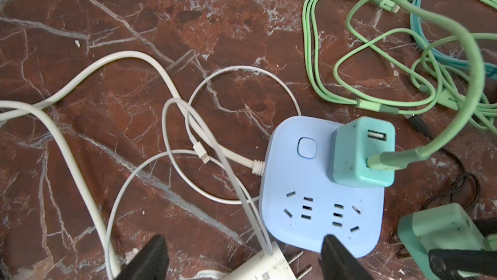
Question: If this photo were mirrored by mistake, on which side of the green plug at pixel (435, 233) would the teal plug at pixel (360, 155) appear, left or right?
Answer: right

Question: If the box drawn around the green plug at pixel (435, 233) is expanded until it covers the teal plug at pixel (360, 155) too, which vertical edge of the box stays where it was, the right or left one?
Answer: right

